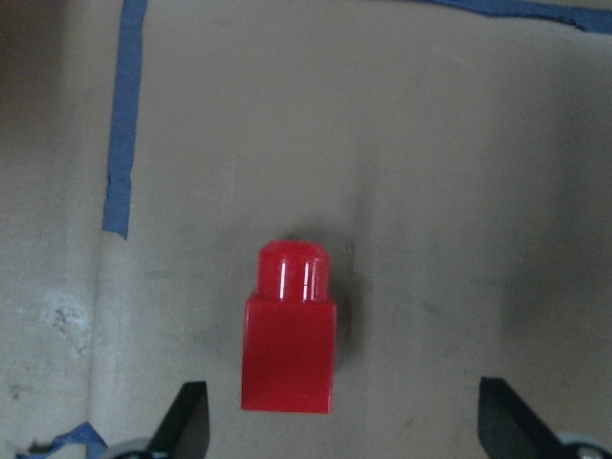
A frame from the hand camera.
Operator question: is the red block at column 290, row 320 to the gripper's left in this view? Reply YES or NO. YES.
